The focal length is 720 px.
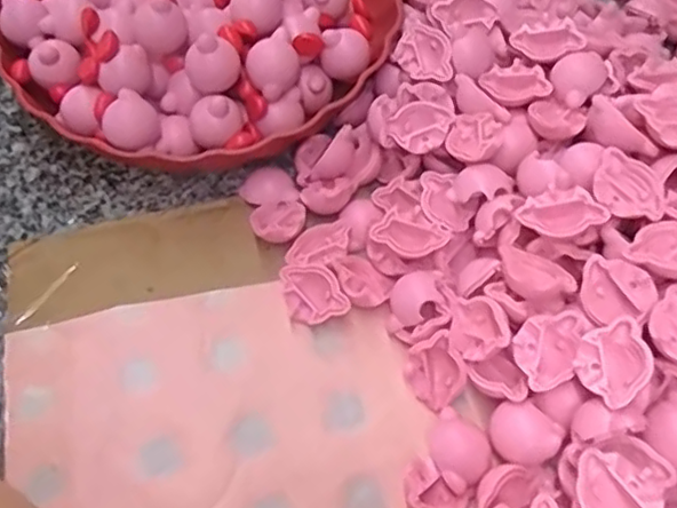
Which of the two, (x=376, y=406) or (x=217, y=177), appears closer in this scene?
(x=376, y=406)

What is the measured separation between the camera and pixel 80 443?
324 mm

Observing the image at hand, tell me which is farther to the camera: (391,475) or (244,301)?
(244,301)

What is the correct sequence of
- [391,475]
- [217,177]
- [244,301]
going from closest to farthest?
[391,475] < [244,301] < [217,177]

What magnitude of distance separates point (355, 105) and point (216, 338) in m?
0.153

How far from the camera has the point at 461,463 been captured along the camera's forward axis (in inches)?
12.46

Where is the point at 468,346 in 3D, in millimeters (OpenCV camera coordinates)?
(58, 41, 329)

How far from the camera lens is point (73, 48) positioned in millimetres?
385

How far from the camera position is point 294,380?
0.347 metres

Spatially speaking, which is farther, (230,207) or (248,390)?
(230,207)

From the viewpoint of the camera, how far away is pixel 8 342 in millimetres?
347

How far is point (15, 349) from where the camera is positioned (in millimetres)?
345

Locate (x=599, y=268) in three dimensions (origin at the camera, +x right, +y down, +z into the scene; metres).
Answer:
(0.111, 0.006, 0.313)

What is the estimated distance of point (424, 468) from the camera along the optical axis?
0.315 m

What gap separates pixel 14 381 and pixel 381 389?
0.174 metres

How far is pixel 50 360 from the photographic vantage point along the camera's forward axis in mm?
341

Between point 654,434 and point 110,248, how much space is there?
0.266 metres

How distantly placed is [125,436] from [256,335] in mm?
76

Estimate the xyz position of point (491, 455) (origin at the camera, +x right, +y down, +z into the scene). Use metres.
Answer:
(0.065, 0.086, 0.318)

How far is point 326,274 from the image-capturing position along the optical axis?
13.94 inches

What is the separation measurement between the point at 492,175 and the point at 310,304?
0.355ft

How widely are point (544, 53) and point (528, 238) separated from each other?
0.344 ft

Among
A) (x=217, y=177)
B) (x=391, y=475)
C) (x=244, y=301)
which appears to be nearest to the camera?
(x=391, y=475)
